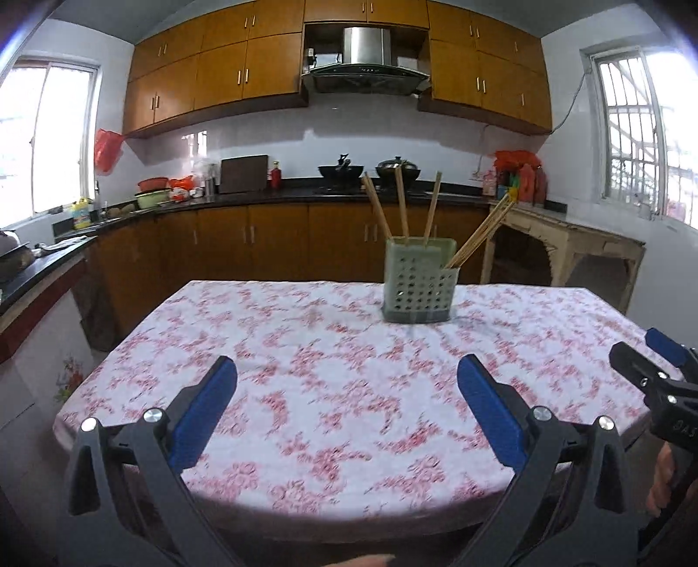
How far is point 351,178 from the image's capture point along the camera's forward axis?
1.684 meters

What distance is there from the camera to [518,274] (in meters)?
1.263

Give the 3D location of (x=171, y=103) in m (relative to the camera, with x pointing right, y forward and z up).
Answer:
(-1.367, 1.369, 1.400)

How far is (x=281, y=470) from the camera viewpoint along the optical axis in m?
0.208

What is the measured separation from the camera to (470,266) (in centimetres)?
171.1

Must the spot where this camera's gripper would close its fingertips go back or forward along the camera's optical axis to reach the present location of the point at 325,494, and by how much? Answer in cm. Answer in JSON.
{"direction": "forward", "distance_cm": 5.8}

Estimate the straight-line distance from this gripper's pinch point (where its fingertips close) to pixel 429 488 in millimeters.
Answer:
185

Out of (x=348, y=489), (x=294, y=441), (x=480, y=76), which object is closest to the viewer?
(x=348, y=489)

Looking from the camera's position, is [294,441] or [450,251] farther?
[450,251]

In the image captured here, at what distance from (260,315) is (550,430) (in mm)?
492

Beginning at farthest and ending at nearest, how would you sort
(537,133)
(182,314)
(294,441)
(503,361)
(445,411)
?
(537,133)
(182,314)
(503,361)
(445,411)
(294,441)

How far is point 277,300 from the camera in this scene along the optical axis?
1.794 feet

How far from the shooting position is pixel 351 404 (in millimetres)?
299

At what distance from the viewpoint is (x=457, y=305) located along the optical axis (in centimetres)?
54.7

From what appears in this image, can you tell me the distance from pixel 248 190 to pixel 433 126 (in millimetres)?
1598

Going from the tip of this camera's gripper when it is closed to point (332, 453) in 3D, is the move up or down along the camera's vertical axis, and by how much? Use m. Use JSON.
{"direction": "down", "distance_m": 0.137}

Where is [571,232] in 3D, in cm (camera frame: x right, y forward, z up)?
(91.1, 79.7, 21.3)

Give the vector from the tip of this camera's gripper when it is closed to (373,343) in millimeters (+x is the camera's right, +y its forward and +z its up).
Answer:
(40, 288, -58)

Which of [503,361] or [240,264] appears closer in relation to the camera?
[503,361]

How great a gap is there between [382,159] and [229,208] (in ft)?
4.003

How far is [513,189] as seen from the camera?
179.8 centimetres

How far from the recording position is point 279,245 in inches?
64.32

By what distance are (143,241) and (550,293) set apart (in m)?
2.133

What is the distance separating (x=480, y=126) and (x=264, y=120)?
6.000 feet

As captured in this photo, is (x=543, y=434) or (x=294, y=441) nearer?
(x=543, y=434)

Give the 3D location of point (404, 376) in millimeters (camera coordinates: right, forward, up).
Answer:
(77, 345, -125)

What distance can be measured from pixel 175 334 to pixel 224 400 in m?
0.407
